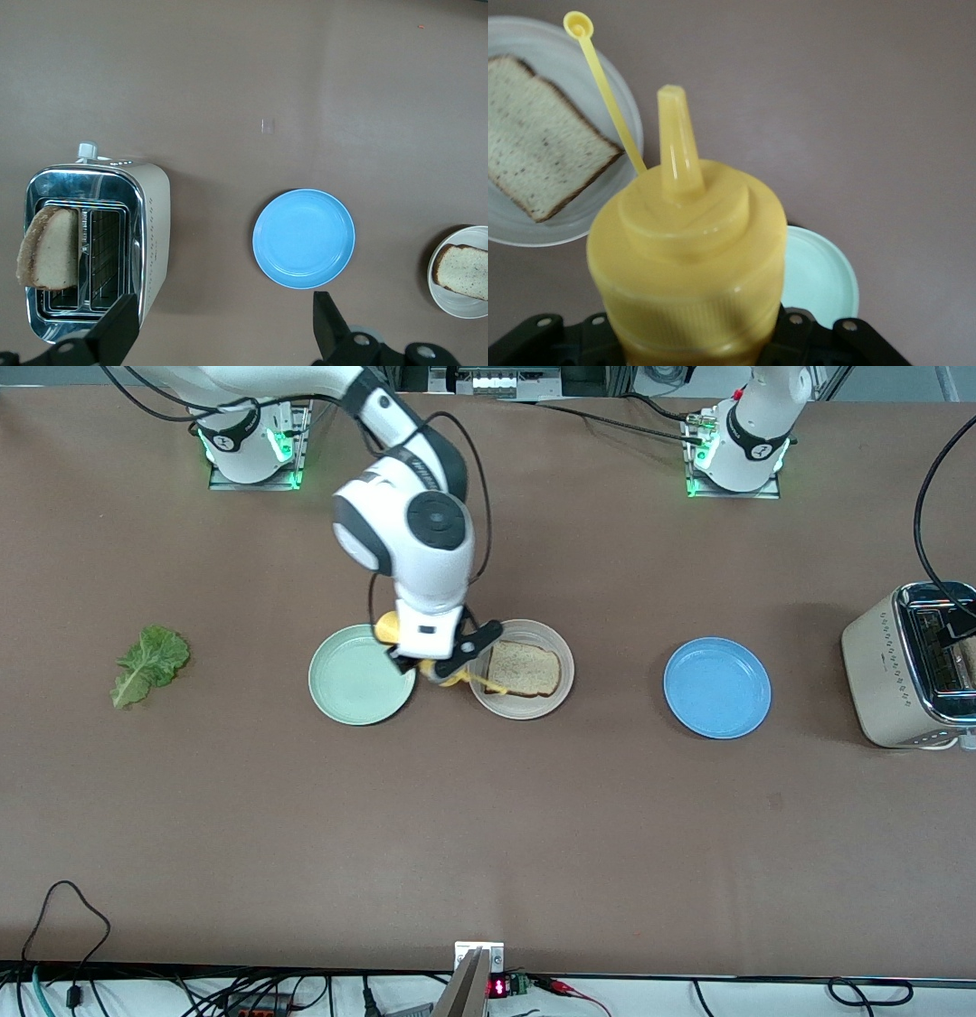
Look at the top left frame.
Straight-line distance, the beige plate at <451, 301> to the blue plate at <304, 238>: 0.345 meters.
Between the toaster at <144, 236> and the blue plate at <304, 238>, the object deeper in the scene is the blue plate.
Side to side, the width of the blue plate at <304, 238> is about 0.199 meters.
